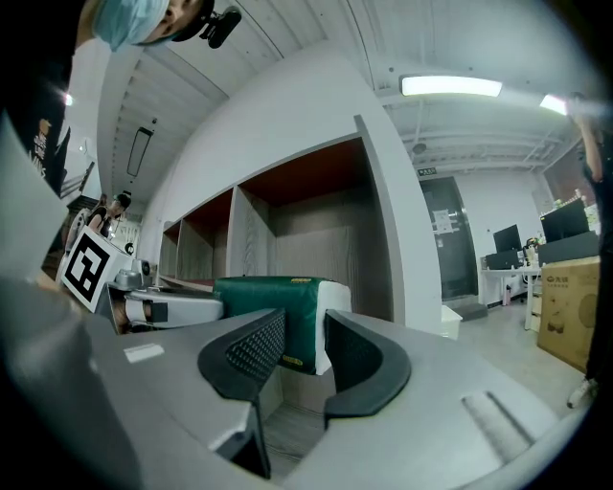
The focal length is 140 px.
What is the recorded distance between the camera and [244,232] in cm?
27.6

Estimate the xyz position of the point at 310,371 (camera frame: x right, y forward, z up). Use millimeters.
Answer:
(3, 95, -108)

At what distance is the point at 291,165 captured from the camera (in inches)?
8.89

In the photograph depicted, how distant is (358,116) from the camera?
17.7 cm

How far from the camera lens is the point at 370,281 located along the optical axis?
0.822ft

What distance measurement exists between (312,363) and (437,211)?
3.24 metres

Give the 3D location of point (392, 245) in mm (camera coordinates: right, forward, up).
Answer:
(85, 132, -5)

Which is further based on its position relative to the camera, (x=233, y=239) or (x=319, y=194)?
(x=319, y=194)

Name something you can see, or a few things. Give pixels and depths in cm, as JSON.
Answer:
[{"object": "pack", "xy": [301, 320], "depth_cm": 10.6}]

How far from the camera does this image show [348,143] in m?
0.18

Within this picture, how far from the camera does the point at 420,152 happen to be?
165.3 centimetres

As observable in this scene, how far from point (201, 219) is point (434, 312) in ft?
2.14

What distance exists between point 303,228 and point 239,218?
0.464ft

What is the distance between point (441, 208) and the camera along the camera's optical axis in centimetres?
209.9

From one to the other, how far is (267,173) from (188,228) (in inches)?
15.03

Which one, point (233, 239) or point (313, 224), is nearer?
point (233, 239)

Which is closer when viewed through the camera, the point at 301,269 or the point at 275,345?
the point at 275,345

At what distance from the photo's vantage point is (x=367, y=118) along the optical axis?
31.2 centimetres
